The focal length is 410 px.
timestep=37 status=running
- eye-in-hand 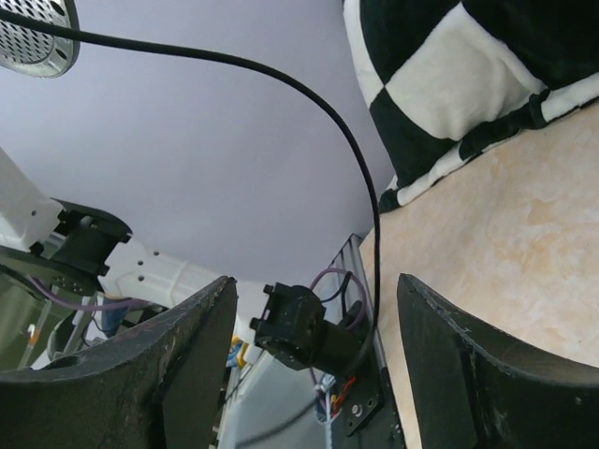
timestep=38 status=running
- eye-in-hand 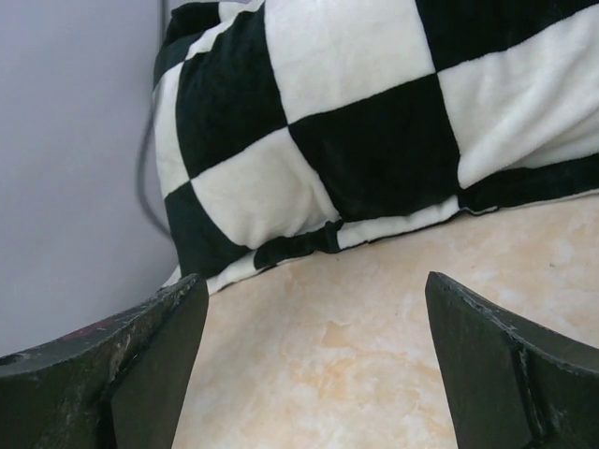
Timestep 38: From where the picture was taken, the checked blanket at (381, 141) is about 0.385 m away.
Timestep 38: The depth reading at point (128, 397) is 0.090 m.
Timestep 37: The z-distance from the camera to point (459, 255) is 0.447 m.
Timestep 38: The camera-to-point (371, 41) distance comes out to 0.363 m.
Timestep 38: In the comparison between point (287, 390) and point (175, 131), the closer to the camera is point (287, 390).
